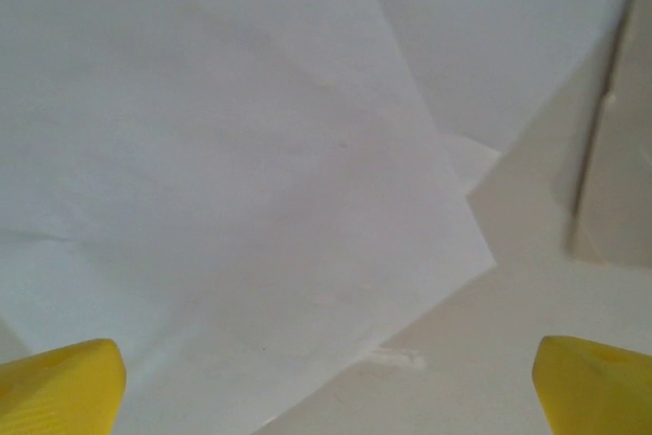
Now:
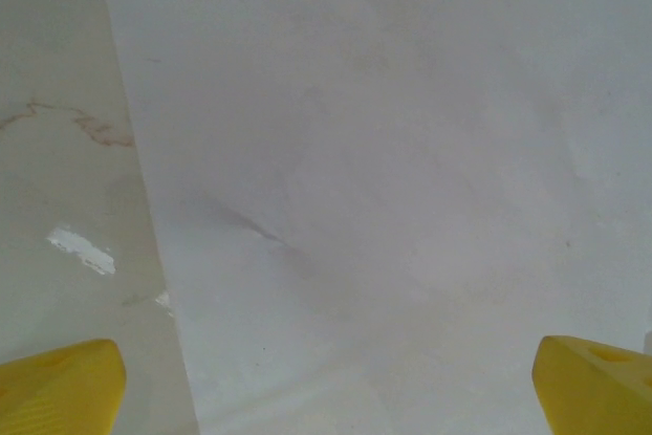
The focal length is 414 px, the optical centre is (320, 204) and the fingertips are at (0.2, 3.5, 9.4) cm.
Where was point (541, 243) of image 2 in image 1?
[317, 155]
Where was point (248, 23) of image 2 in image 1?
out of view
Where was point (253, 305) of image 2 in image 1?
[75, 299]
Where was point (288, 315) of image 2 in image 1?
[111, 297]
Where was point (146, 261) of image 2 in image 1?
out of view
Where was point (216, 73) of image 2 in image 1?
out of view
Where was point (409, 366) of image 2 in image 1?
[246, 300]
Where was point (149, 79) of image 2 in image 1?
out of view
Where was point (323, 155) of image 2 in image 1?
[74, 159]
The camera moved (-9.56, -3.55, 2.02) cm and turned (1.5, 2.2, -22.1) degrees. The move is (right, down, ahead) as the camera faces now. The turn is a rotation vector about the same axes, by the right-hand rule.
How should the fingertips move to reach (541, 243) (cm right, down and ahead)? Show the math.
In image 1: (317, 155)
Lens distortion: small
Without the rotation = (317, 155) rotated by (-1.5, -2.2, 22.1) degrees = (318, 165)
Parallax in x = 318 − 541 = -223 px
Pixels from centre = 318 − 320 = -2 px
Depth = (focal length × move right − pixels from centre × move ahead) / parallax = (414 × (-9.56) − (-2) × 2.02) / (-223) = (-3957.84 − (-4.04)) / (-223) = -3953.8 / (-223) = 17.7 cm
Right of the camera = (x − centre x) × depth / focal length = (541 − 320) × 17.7 / 414 = 9.4 cm
Down from the camera = (y − centre y) × depth / focal length = (243 − 204) × 17.7 / 414 = 1.7 cm
From the fingertips = (right, down, depth) − fingertips = (9.4, 1.7, 17.7) − (0.2, 3.5, 9.4) = (9.2, -1.8, 8.3) cm
If I closed now, would that point be between the fingertips? no
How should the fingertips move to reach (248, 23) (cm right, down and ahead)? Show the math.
In image 1: out of view, so can't triangulate
Depth by eye ≈ 13.2 cm
Right of the camera = (x − centre x) × depth / focal length = (248 − 320) × 13.2 / 414 = -2.3 cm
Down from the camera = (y − centre y) × depth / focal length = (23 − 204) × 13.2 / 414 = -5.8 cm
From the fingertips = (right, down, depth) − fingertips = (-2.3, -5.8, 13.2) − (0.2, 3.5, 9.4) = (-2.5, -9.3, 3.8) cm
If I closed now, would that point be between the fingertips? no
